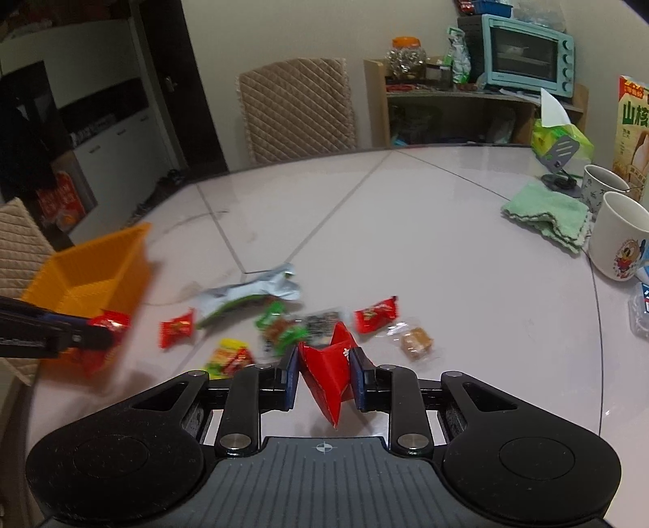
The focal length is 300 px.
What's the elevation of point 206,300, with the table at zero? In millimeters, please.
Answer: It's 17 mm up.
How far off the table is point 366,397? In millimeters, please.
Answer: Its height is 133 mm.
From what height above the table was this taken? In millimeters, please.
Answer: The camera is at 225 mm.
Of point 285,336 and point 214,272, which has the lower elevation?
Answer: Point 214,272 is lower.
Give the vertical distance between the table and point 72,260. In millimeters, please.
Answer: It's 52 mm up.
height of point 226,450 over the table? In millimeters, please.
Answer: Its height is 167 mm.
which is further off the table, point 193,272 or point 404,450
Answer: It's point 404,450.
